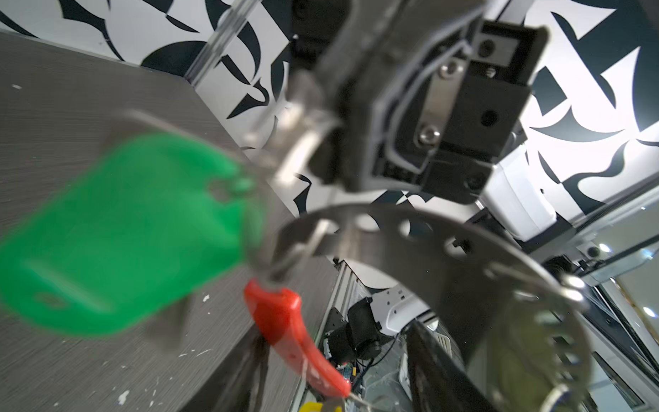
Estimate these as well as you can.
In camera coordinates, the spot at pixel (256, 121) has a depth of 76.3 centimeters.
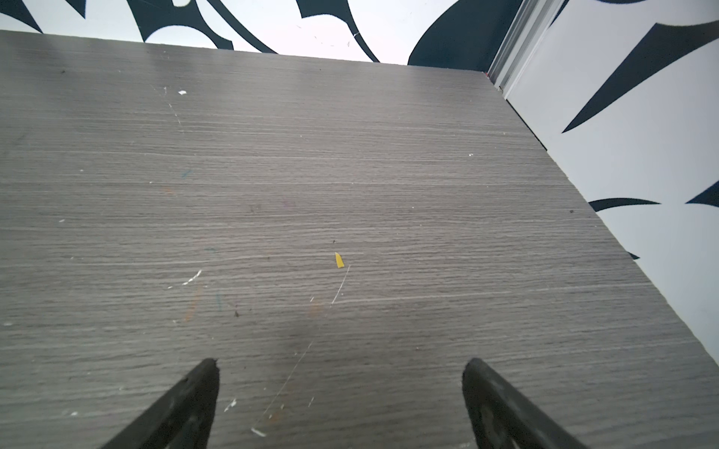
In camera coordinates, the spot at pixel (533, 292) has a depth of 18.0 centimeters.
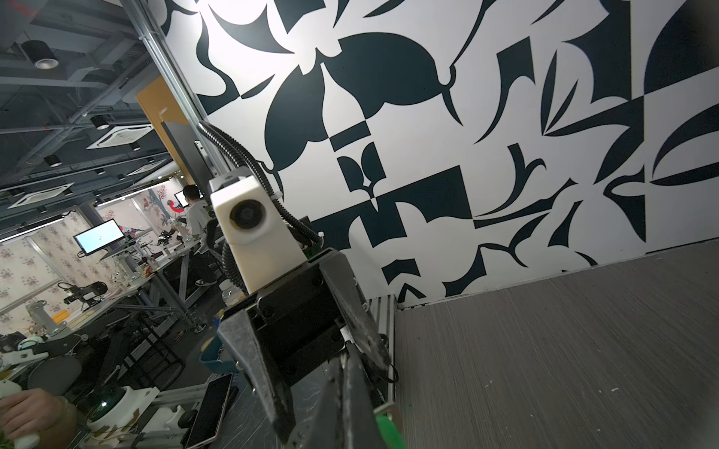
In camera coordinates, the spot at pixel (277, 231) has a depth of 18.2 centimeters.
